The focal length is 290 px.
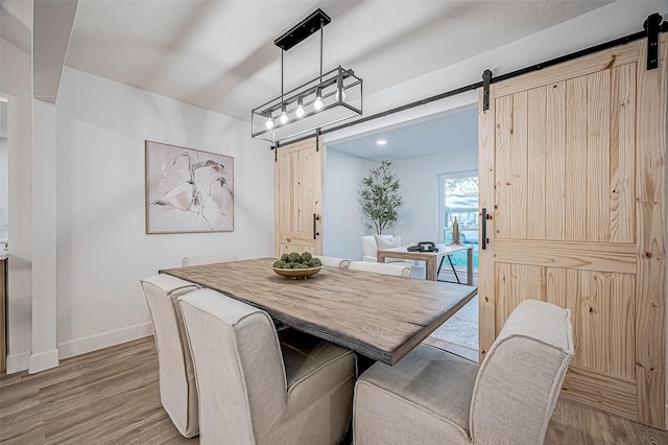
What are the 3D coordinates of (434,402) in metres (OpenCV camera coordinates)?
(0.35, 0.63, 1.03)

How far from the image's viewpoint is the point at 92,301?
2676mm

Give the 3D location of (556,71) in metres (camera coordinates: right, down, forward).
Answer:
(1.49, -1.01, 1.98)

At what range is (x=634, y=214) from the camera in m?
1.73

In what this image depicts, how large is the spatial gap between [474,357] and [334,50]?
2.74m

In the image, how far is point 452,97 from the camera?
2555 millimetres

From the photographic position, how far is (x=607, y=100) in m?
1.81

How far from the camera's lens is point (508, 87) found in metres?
2.16

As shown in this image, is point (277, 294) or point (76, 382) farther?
point (76, 382)

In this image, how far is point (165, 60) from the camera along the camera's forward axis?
7.93 feet

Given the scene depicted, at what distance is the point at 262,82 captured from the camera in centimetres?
280

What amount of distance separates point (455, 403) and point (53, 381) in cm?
274

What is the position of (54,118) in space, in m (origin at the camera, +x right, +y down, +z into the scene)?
(-2.28, -0.85, 2.41)

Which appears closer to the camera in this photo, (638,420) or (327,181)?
(638,420)

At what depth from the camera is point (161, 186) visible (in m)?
3.07

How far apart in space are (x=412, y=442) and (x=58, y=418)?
6.73ft

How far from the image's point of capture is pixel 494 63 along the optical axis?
230 centimetres

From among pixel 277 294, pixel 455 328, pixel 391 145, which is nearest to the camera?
pixel 277 294

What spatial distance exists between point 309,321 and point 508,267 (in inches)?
68.1

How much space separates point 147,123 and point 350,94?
211 centimetres

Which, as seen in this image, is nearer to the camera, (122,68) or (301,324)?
(301,324)

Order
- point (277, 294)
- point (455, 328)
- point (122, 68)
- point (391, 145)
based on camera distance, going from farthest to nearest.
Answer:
point (391, 145), point (455, 328), point (122, 68), point (277, 294)

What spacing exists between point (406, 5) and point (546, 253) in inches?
73.1
